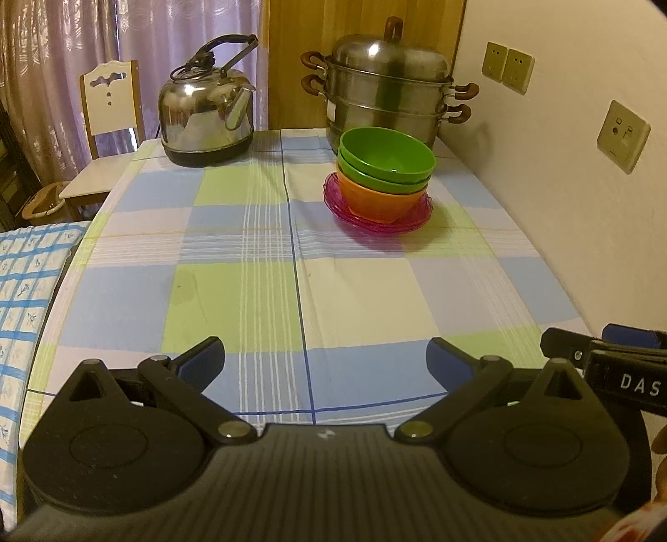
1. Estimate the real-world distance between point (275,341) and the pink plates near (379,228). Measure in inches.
8.6 in
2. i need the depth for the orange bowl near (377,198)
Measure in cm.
42.9 cm
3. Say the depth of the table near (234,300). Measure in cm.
39.3 cm
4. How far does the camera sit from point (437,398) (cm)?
30.9 cm
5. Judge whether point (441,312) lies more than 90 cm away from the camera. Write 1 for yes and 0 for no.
0
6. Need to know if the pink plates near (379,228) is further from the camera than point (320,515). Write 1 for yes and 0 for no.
1
